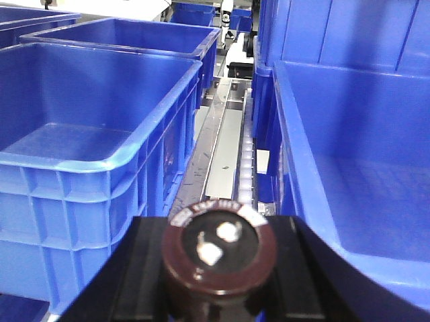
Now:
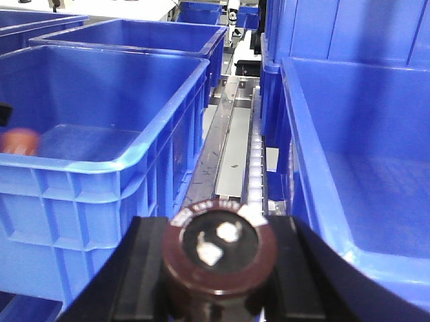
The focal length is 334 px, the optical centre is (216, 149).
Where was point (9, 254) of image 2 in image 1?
out of view
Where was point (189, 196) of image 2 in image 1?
[180, 197]
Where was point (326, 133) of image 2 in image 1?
[316, 137]
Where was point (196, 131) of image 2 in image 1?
[187, 132]
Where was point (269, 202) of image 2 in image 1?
[259, 204]
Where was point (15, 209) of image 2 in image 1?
[3, 208]
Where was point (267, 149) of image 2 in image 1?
[258, 151]
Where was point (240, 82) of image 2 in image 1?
[232, 84]
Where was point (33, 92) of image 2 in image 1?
[23, 89]
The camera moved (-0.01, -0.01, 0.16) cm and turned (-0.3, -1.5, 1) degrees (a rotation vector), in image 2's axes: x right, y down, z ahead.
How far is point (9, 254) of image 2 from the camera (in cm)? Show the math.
Match in image 1: out of view, so can't triangulate
Depth ≈ 28.5 cm
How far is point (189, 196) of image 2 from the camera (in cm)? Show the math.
Match in image 1: (180, 197)
Lens distortion: small
Without the rotation = (180, 197) rotated by (0.3, 1.5, -1) degrees = (190, 196)
Shift in x = 190 − 189 = 1 px, too small to triangulate
Depth ≈ 46.0 cm
